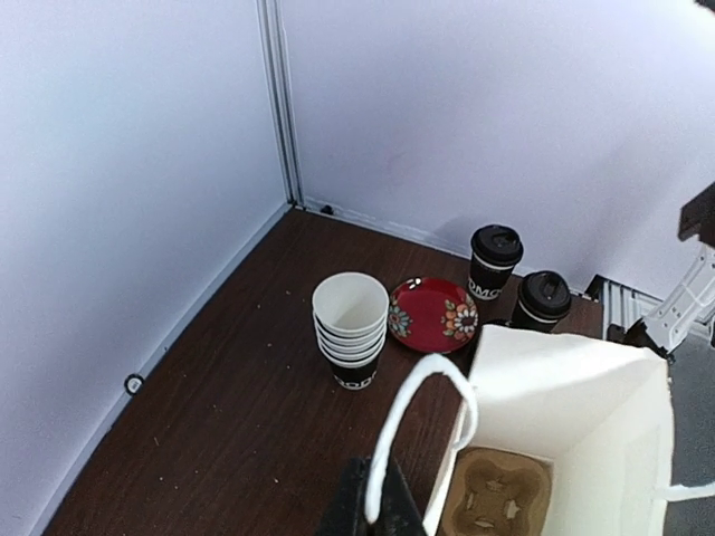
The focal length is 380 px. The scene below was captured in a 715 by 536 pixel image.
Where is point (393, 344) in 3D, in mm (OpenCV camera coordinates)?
(43, 105, 600)

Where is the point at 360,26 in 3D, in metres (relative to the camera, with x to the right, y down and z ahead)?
(-0.012, -0.433, 0.543)

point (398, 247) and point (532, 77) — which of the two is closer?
point (532, 77)

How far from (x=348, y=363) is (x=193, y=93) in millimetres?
481

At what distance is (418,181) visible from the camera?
72.8 cm

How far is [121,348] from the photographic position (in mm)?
524

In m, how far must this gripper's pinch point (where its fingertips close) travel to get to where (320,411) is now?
0.460

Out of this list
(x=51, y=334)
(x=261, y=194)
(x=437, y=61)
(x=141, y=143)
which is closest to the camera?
(x=51, y=334)

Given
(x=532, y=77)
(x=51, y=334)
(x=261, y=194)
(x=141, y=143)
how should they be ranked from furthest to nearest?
(x=261, y=194) > (x=532, y=77) > (x=141, y=143) > (x=51, y=334)

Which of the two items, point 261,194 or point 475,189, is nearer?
point 475,189

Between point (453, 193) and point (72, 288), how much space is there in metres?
0.678

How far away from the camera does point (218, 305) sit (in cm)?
65.5

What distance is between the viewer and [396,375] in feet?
1.849

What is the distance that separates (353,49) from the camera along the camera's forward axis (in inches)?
22.85

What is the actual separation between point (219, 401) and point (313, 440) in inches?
6.36

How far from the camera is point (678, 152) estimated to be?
45.0 cm

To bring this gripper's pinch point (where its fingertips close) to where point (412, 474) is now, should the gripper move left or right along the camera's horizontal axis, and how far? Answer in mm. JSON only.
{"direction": "right", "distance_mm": 60}

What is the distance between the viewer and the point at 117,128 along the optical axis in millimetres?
410

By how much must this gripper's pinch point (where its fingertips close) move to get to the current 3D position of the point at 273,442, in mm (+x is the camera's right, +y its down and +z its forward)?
(-136, 180, 399)

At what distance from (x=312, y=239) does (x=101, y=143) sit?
1.502 feet

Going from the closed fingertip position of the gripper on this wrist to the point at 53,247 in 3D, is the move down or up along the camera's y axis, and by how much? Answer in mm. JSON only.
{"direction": "up", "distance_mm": 95}

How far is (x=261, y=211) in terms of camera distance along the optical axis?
0.796 meters

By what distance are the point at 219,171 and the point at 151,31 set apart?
0.947 feet

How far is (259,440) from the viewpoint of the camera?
0.493m

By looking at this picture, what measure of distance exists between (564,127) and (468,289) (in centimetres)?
33.6

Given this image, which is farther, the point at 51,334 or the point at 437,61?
the point at 437,61

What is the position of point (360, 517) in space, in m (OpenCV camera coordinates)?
(-0.001, 0.050, 0.068)
